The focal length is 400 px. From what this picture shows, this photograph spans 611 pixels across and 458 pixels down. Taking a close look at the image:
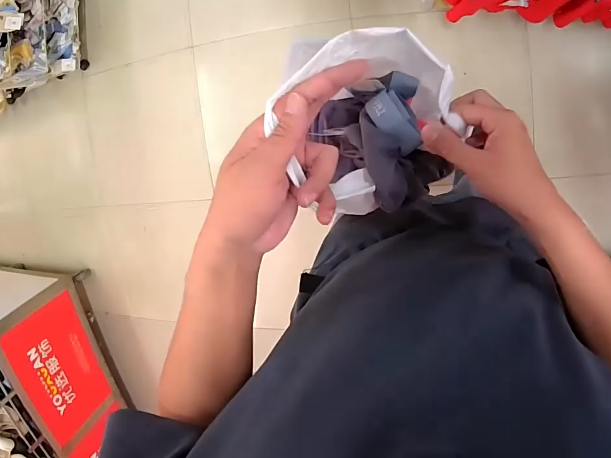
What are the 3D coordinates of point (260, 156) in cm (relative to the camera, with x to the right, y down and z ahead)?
(-3.0, -4.7, 25.8)

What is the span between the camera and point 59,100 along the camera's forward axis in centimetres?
160.1

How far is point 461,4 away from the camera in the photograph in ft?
2.703

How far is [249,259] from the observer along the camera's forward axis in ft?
1.017

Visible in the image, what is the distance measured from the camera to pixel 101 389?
1.737 m

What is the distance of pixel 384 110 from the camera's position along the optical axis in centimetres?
37.9

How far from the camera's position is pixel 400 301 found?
0.298 metres

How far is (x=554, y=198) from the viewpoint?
27.9cm

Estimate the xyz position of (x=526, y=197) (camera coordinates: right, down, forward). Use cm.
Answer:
(17.6, -2.2, 28.4)

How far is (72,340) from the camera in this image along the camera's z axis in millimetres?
1626

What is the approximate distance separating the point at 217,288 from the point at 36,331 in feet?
5.642

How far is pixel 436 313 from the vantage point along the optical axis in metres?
0.273

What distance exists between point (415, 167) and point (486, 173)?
0.107m

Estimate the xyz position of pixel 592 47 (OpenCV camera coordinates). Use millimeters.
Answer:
(971, -595, 987)
